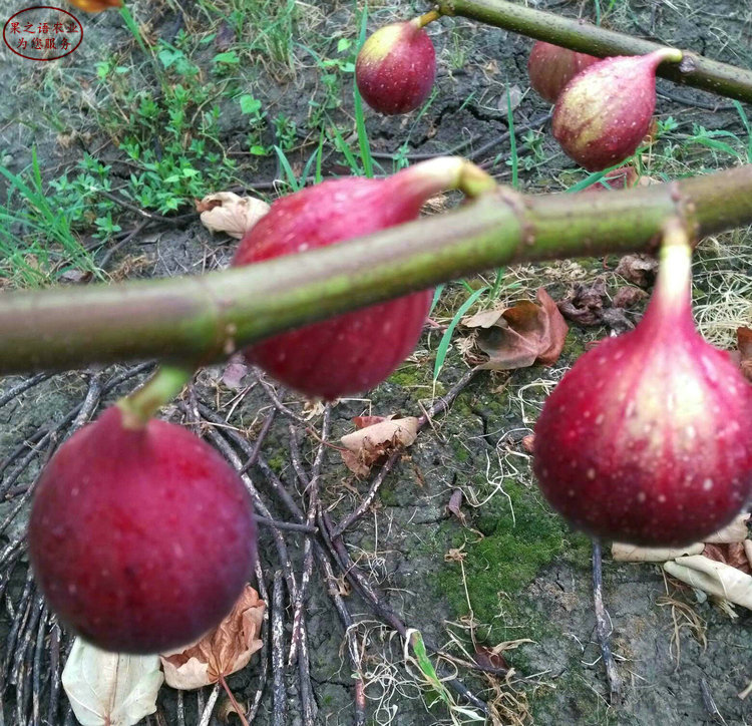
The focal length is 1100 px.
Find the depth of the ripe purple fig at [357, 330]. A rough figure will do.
The ripe purple fig at [357, 330] sits about 25 cm away.
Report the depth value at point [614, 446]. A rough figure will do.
Close to 25 cm.
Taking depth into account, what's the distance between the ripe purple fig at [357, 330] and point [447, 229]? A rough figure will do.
Approximately 3 cm.
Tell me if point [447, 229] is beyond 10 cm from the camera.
yes
